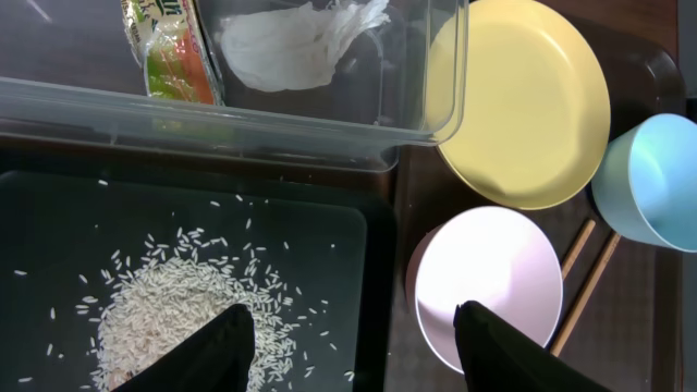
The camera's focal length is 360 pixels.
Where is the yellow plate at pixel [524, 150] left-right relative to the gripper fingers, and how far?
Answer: Right 156 mm
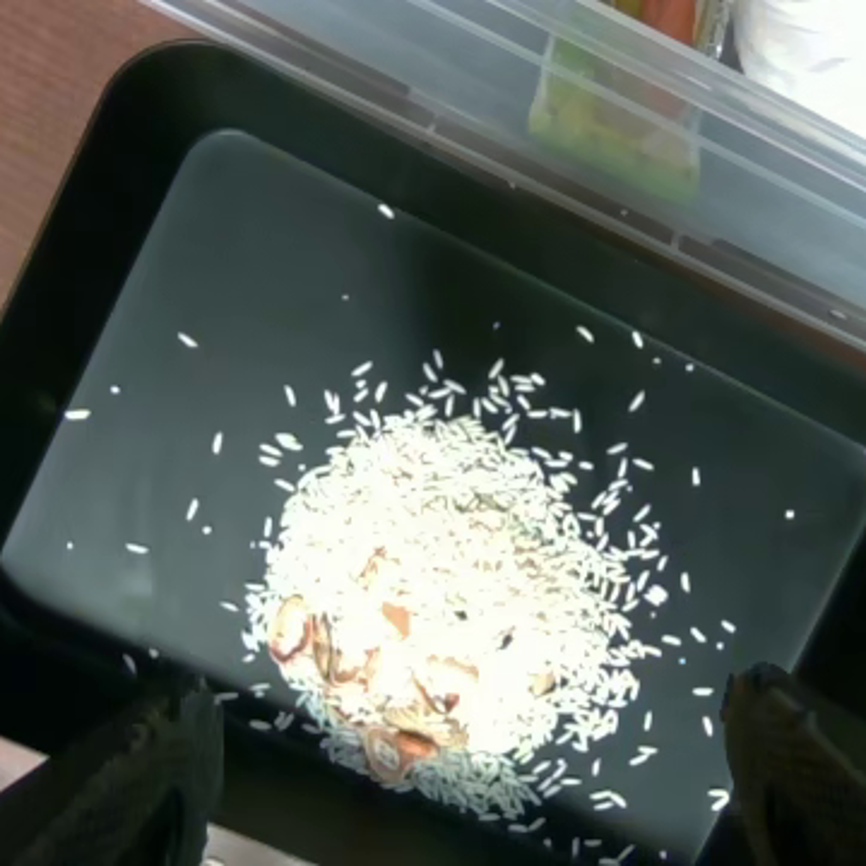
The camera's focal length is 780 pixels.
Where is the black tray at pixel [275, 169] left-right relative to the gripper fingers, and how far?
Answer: Left 57 mm
